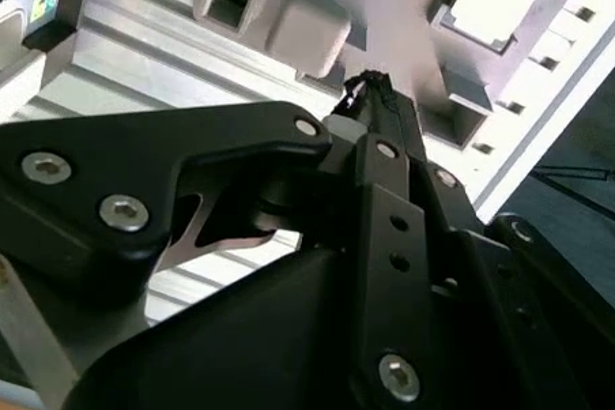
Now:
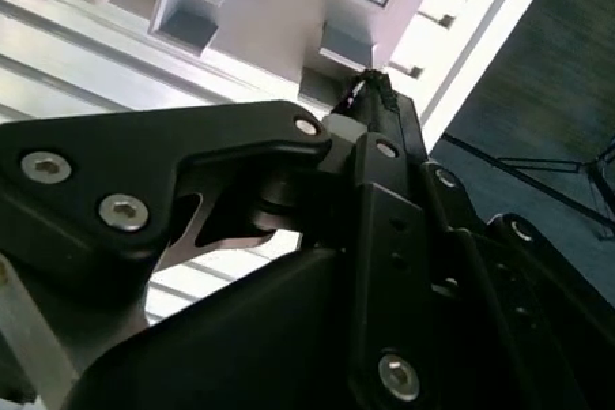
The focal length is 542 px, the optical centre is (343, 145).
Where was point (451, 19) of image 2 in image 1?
[554, 63]
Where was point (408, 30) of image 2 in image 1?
[517, 73]
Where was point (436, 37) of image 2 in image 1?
[540, 78]
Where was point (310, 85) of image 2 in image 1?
[429, 122]
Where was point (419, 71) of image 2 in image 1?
[521, 108]
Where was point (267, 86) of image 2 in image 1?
hidden
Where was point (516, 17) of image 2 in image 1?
[614, 61]
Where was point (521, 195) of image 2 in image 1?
[550, 201]
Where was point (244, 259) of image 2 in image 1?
hidden
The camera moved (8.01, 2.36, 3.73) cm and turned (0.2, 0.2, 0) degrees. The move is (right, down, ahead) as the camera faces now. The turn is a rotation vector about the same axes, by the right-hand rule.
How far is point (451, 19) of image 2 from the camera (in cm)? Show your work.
Same point in image 1: (554, 63)
Lens distortion: small
With the camera's turn undone = (554, 63) rotated by (-0.2, -0.2, 0) degrees = (552, 65)
Shift in x = 552 - 451 = 101 px
Pixels from centre = 552 - 343 = 209 px
Depth = (focal length * move right - pixels from centre * move ahead) / shift = (542 * 8.01 - 209 * 3.73) / 101 = (4341.42 - 779.57) / 101 = 3561.85 / 101 = 35.3 cm
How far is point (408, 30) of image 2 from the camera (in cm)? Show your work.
Same point in image 1: (517, 73)
Lens distortion: small
With the camera's turn undone = (517, 73) rotated by (-0.2, -0.2, 0) degrees = (515, 75)
Shift in x = 515 - 408 = 107 px
Pixels from centre = 515 - 343 = 172 px
Depth = (focal length * move right - pixels from centre * move ahead) / shift = (542 * 8.01 - 172 * 3.73) / 107 = (4341.42 - 641.56) / 107 = 3699.86 / 107 = 34.6 cm
